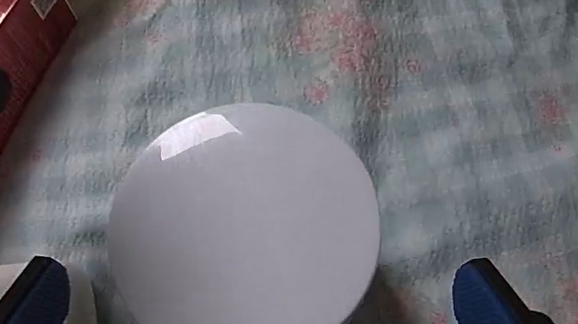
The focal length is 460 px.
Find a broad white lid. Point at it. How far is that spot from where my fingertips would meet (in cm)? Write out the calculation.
Where the fingertips would meet: pixel (260, 258), depth ≈ 12.9 cm
Broad white lid: pixel (247, 233), depth ≈ 10.3 cm
Forward = object depth − fingertip depth = 10.3 − 12.9 = -2.6 cm
Right of the fingertips ≈ -0.3 cm
Down from the fingertips ≈ -1.4 cm
Straight-line distance = √(forward² + right² + down²) = √((-2.6)² + (-0.3)² + (-1.4)²) = 3.0 cm
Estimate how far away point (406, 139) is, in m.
0.163
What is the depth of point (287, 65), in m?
0.180
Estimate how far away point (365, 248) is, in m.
0.098
